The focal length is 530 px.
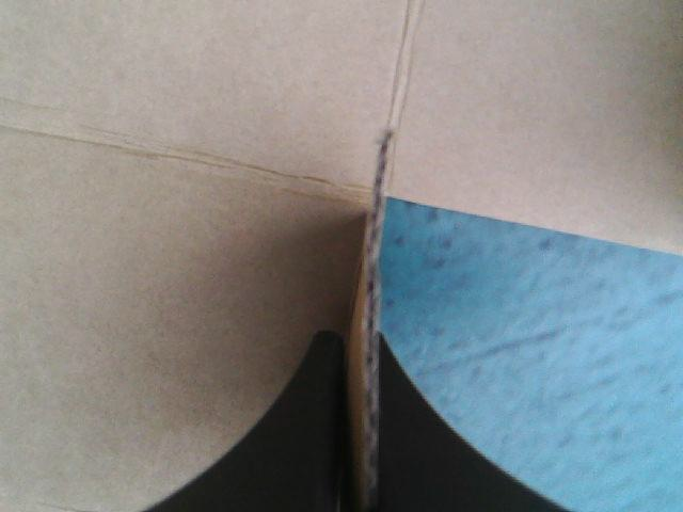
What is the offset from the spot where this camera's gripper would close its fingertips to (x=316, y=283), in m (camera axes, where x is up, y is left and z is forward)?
(0.017, 0.008, 0.029)

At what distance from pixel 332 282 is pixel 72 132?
0.270 ft

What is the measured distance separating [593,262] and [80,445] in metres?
0.16

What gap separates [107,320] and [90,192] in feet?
0.12

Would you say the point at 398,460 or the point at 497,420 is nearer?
the point at 398,460

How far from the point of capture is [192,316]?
0.15 metres

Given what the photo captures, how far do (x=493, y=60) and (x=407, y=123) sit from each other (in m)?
0.03

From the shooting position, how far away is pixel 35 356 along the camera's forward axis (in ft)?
0.51

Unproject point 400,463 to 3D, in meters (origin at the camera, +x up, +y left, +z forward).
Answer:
(-0.031, -0.008, 0.070)

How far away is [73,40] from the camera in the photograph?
0.14 m

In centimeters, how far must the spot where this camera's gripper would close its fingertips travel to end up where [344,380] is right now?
1.8

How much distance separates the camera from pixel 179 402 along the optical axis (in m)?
0.16

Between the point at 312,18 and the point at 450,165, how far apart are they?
0.05 m

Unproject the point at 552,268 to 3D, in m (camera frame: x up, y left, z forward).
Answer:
(-0.010, -0.059, 0.148)

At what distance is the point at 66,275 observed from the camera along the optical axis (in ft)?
0.50

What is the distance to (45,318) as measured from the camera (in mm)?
154

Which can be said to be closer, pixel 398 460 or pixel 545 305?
pixel 398 460

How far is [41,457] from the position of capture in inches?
6.41

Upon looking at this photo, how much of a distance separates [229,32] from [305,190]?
0.150 ft

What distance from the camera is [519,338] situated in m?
0.15

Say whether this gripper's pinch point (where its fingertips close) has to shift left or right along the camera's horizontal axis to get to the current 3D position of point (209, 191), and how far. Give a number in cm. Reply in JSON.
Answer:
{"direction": "left", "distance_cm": 3.8}

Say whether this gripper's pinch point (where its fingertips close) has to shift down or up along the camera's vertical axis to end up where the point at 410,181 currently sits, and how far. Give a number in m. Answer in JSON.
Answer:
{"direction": "up", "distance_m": 0.046}

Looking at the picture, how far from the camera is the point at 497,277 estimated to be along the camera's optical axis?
149 millimetres

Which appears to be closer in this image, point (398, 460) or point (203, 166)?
point (398, 460)

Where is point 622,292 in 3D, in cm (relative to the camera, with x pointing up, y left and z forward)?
(-1.7, -7.9, 14.9)
